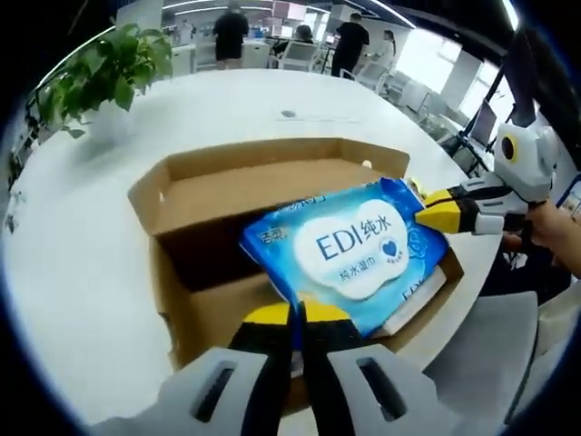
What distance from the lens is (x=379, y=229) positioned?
0.156 meters

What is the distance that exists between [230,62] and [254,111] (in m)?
2.495

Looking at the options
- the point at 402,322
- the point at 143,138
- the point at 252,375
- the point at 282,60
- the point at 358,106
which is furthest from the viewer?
the point at 282,60

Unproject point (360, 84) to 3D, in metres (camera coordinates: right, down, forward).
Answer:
(0.394, -0.818, 0.943)

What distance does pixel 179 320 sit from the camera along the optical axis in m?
0.113

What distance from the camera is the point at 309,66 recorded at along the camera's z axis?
207.6 cm

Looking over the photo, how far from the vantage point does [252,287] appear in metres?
0.198

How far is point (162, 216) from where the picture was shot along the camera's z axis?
0.143 meters

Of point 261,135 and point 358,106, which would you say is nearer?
point 261,135

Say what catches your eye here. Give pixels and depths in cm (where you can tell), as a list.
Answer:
- white carton (427, 293): 16.3 cm
- open brown cardboard shoe box (172, 186): 21.5 cm
- potted plant (107, 78)

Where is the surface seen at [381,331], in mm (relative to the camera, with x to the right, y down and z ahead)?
(78, 105, 142)

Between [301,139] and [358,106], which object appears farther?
[358,106]

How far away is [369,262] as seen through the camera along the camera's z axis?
5.48 inches

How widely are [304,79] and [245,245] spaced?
0.883 meters

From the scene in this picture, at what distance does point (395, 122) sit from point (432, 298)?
70.8 cm

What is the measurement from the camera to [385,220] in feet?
0.531

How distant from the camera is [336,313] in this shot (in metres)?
0.089

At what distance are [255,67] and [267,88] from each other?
2.471 m
